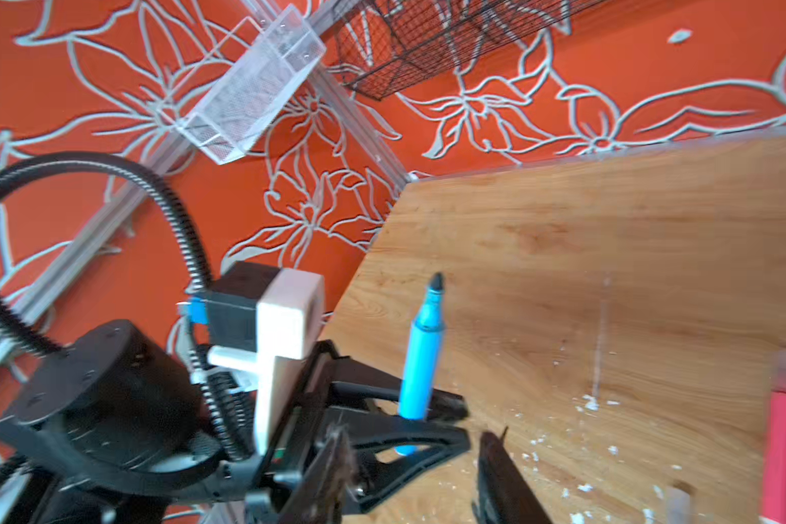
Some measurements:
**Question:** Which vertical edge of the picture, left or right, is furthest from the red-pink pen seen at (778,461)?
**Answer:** Left

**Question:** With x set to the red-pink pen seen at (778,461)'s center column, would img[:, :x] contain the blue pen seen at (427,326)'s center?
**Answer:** Yes

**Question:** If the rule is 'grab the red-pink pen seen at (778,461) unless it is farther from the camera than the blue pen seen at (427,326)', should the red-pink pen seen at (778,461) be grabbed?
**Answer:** No

